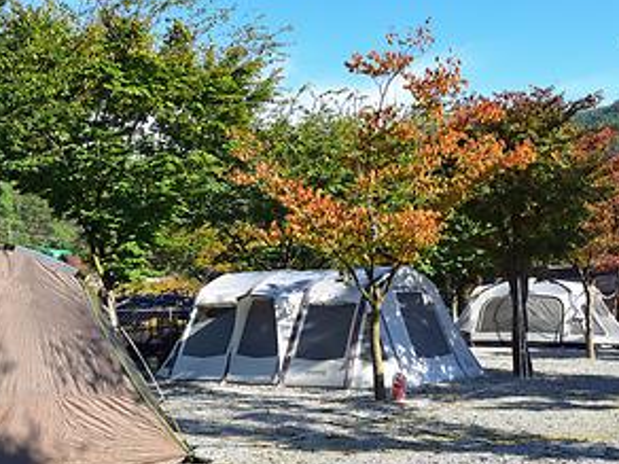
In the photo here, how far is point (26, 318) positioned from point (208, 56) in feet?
39.0

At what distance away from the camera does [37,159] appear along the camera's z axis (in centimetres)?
1445

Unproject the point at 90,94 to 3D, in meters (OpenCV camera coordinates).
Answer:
(-3.68, -2.28, 15.94)

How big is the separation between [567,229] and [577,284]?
10.7 m

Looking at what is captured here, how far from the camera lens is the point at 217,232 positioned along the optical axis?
22.7 metres

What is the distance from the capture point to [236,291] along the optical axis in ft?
47.7

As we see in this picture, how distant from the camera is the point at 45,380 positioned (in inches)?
272

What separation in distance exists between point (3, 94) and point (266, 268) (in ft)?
31.2

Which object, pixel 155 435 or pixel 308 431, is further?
pixel 308 431

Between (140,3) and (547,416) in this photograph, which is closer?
(547,416)

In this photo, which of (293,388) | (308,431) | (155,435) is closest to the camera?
(155,435)

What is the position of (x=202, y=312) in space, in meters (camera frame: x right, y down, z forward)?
(-1.77, 1.39, 15.10)

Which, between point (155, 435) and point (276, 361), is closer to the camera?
point (155, 435)

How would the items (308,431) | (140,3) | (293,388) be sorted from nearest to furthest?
(308,431)
(293,388)
(140,3)

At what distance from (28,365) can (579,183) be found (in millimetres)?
9213

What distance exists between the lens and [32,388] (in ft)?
22.4

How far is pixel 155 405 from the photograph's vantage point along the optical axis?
7658 mm

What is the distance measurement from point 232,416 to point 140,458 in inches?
135

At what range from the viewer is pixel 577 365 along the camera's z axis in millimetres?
16389

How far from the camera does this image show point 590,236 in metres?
16.0

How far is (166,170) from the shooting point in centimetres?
1542

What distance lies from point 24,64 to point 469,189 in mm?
7584

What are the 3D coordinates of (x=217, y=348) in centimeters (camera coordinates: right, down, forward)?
(-150, 195, 1469)
